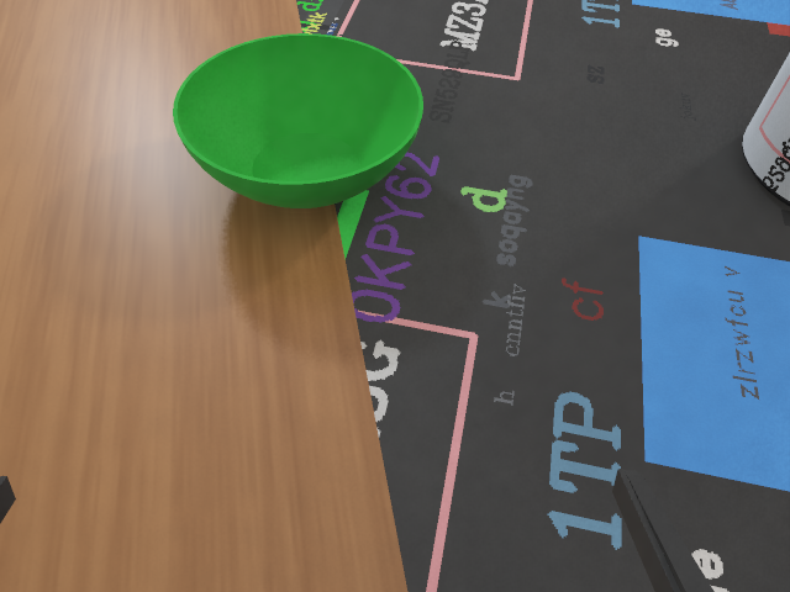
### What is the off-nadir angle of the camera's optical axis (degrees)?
38 degrees

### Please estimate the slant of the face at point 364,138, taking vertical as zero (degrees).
48 degrees

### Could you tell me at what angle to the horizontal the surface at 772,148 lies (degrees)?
90 degrees

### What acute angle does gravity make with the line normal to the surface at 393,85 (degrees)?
67 degrees

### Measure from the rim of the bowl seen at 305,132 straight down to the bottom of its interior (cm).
3 centimetres

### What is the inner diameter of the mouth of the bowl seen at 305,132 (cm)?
9 centimetres

